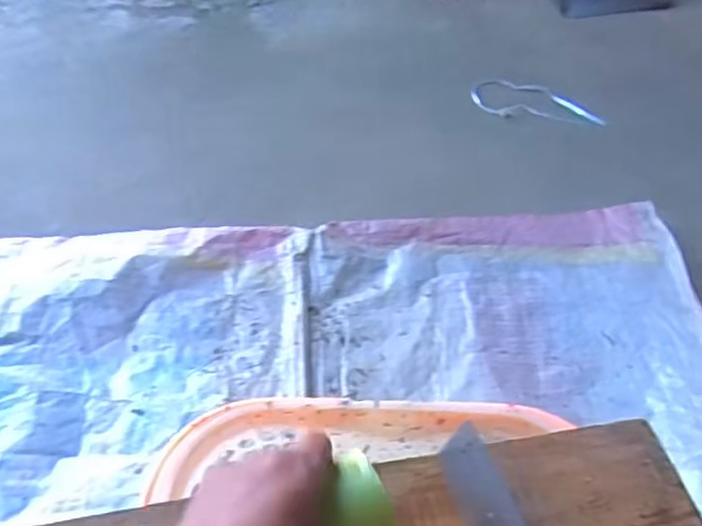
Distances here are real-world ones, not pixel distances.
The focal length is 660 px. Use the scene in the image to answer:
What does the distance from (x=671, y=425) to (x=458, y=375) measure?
0.932 feet

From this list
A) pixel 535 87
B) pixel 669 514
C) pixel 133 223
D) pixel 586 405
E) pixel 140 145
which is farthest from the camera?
pixel 535 87

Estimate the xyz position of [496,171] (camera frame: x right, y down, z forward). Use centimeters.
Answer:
(27.7, -17.4, 125.3)

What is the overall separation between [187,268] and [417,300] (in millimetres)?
354

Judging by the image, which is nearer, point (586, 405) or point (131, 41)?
point (586, 405)

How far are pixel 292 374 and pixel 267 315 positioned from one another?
112mm

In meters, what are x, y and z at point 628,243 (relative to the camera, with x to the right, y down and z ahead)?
(0.453, -0.032, 1.066)

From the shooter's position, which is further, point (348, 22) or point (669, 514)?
point (348, 22)

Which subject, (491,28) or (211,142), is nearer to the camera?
(211,142)

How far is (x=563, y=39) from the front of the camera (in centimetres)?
157.7

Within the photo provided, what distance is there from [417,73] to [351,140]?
0.293 meters

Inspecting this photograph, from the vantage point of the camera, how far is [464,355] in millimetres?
939

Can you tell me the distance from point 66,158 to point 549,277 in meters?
0.876

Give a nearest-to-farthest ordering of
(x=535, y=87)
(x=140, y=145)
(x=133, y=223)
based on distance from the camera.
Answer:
(x=133, y=223)
(x=140, y=145)
(x=535, y=87)

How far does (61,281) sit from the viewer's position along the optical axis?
3.215 ft

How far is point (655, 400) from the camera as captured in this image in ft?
2.902

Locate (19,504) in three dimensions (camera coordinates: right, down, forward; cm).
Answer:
(-37.5, 27.3, 76.2)

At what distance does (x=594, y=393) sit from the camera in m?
0.907

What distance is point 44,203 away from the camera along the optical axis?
1.153 metres

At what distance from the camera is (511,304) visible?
1.010 meters

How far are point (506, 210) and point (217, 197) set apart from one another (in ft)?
1.758

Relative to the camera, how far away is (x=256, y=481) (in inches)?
14.53

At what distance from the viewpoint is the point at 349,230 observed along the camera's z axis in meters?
1.092
